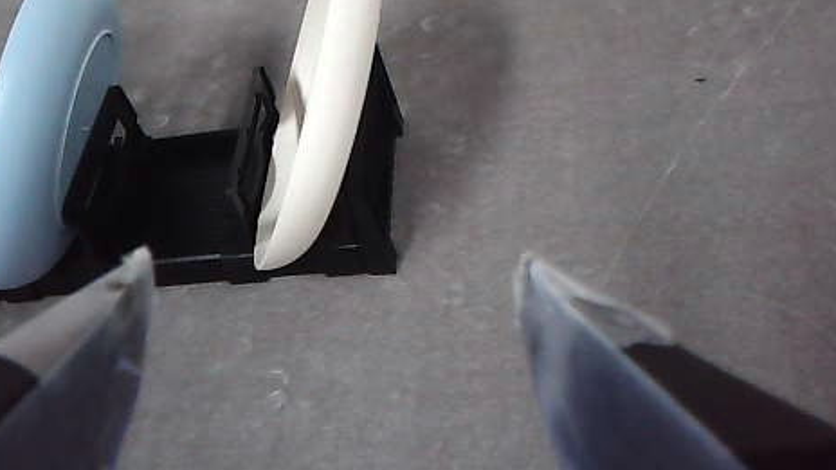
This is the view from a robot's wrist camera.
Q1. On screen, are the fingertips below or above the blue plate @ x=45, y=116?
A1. Below.

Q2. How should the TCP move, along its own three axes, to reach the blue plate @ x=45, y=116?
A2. Left: 14.5 cm, down: 7.1 cm, forward: 26.4 cm.

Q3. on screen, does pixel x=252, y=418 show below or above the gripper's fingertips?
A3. Below.

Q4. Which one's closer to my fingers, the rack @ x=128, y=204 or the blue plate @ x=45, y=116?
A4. The blue plate.

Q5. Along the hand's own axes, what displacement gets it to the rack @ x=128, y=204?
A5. Left: 13.9 cm, down: 17.6 cm, forward: 37.2 cm.

